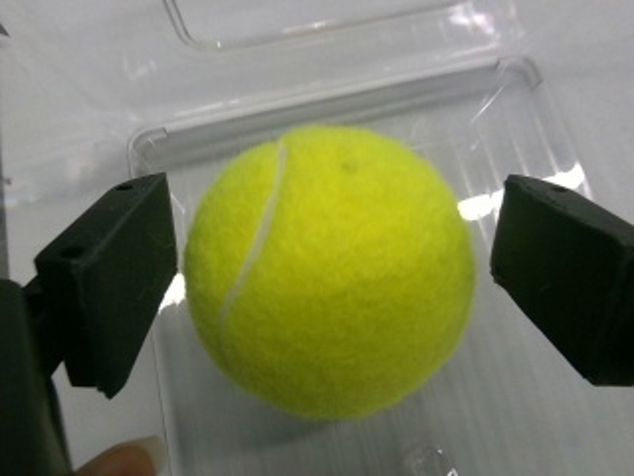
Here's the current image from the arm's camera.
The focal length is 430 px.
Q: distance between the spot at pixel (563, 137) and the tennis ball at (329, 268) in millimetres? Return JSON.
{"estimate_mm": 119}
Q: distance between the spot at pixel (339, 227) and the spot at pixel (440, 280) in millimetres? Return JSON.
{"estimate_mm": 22}
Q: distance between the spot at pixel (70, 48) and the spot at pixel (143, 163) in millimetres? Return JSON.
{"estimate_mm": 58}
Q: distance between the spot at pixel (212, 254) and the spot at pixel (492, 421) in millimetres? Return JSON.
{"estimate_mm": 101}
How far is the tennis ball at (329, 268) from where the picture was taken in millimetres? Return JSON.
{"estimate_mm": 81}
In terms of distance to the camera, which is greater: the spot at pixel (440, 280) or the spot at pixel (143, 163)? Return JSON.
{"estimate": "spot at pixel (143, 163)"}
